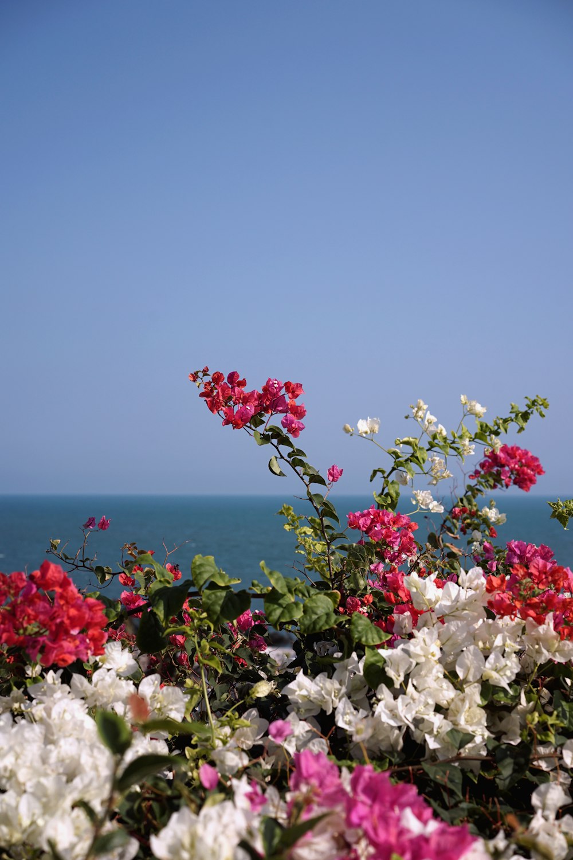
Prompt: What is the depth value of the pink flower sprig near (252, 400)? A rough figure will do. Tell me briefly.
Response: That's 56 inches.

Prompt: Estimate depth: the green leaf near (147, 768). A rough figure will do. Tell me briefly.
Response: 28 inches.

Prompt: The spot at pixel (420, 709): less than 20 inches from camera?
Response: no

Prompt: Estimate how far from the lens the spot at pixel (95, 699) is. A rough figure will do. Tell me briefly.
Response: 39 inches, roughly.

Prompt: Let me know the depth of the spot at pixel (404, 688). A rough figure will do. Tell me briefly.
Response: The camera is 39 inches from the spot at pixel (404, 688).

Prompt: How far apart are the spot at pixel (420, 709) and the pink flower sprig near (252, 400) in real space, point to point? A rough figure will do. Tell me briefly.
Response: About 25 inches, straight-line.

